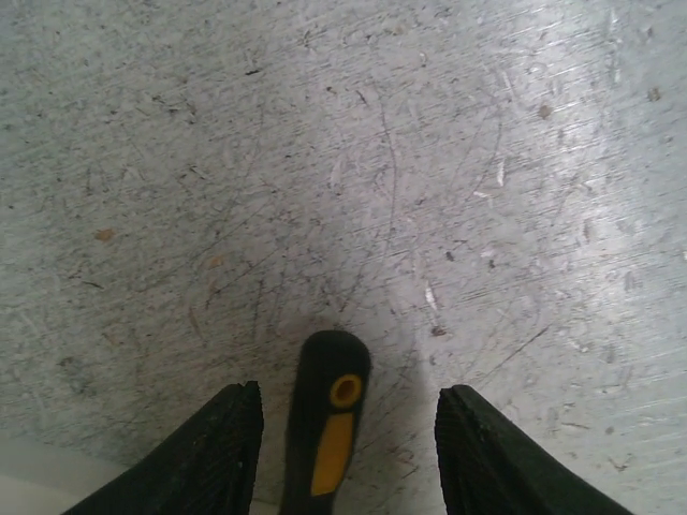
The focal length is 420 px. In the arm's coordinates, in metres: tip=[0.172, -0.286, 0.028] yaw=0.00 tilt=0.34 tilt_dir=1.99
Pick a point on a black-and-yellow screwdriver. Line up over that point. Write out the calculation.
Black-and-yellow screwdriver: at (333, 376)
Spot straight below the gripper: (359, 391)
Offset right in the picture ~ -0.006 m
Offset up in the picture ~ 0.005 m
Picture right, in the arm's axes = (cos(yaw), sin(yaw)) = (cos(0.00), sin(0.00)) = (1.000, 0.000)
Picture up, in the arm's axes = (-sin(yaw), cos(yaw)) = (0.000, 1.000)
Move = offset right * picture right + offset up * picture up = -0.006 * (1.000, 0.000) + 0.005 * (0.000, 1.000) = (-0.006, 0.005) m
Target = tip + move = (0.172, -0.286) + (-0.006, 0.005) = (0.166, -0.281) m
Distance to move = sqrt((-0.006)**2 + 0.005**2) = 0.008 m
Lined up before moving (within 0.02 m)? 0.008 < 0.02, so yes
